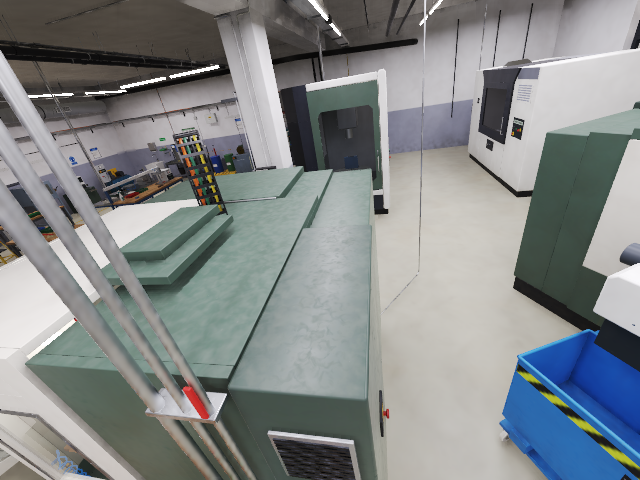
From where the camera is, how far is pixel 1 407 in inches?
42.87

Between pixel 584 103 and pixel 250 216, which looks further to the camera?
pixel 584 103

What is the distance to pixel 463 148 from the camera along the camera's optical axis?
945.7 cm

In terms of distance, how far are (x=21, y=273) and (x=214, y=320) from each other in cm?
124.7

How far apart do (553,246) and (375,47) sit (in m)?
8.439

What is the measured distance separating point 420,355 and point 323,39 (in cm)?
960.3

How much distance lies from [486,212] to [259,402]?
18.984 feet

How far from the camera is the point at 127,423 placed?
3.287 ft

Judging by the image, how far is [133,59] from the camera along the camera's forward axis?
19.520ft

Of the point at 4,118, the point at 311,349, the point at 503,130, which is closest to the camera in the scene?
the point at 311,349

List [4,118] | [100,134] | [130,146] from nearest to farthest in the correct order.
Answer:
[4,118], [100,134], [130,146]

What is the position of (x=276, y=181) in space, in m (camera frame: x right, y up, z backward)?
(-0.359, 0.483, -2.260)

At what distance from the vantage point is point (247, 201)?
197.6 centimetres

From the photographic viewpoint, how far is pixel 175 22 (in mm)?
5072

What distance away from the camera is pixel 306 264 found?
1164 mm

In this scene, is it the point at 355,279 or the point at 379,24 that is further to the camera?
the point at 379,24

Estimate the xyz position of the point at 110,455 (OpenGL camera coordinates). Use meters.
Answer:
(-0.890, -0.916, -1.162)

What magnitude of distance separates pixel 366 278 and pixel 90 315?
79.0 centimetres

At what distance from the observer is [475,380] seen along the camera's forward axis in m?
2.568

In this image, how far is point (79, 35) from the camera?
4.843m

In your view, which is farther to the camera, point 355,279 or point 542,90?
point 542,90

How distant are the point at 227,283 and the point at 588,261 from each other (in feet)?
10.580

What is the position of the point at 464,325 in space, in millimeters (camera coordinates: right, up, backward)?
(1649, -976, -3121)
